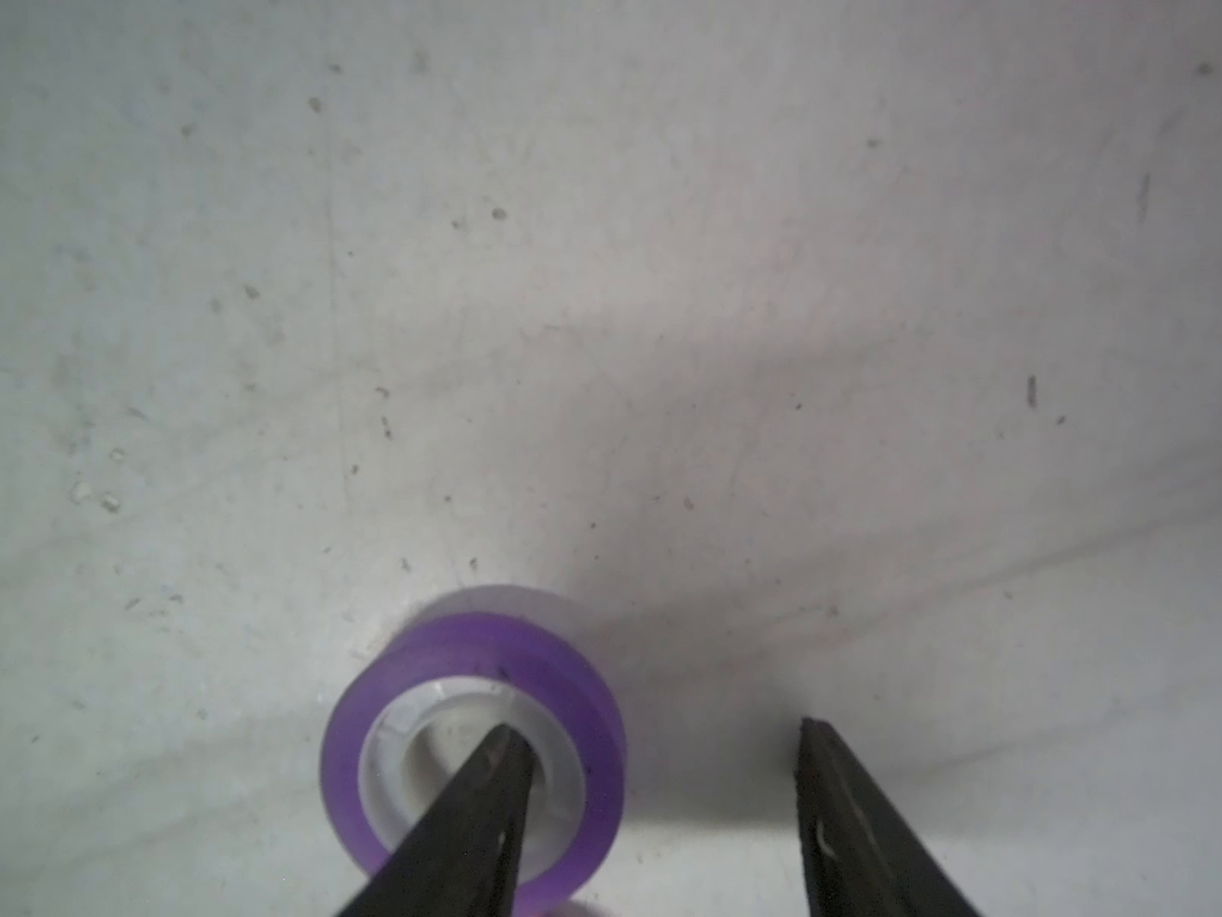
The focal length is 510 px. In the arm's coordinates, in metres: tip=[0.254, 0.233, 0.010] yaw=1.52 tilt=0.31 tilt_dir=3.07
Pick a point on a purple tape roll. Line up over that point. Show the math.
Purple tape roll: at (480, 644)
Where the gripper would land: (666, 752)
Offset right in the picture ~ -0.029 m
Offset up in the picture ~ 0.025 m
Picture right, in the arm's axes = (cos(yaw), sin(yaw)) = (cos(1.52), sin(1.52)) = (0.051, 0.999)
Picture up, in the arm's axes = (-sin(yaw), cos(yaw)) = (-0.999, 0.051)
Move = offset right * picture right + offset up * picture up = -0.029 * (0.051, 0.999) + 0.025 * (-0.999, 0.051) = (-0.026, -0.028) m
Goal = tip + move = (0.254, 0.233) + (-0.026, -0.028) = (0.228, 0.205) m
Length of the move = sqrt((-0.026)**2 + (-0.028)**2) = 0.038 m
Lined up before moving (within 0.02 m)? 0.038 >= 0.02, so no
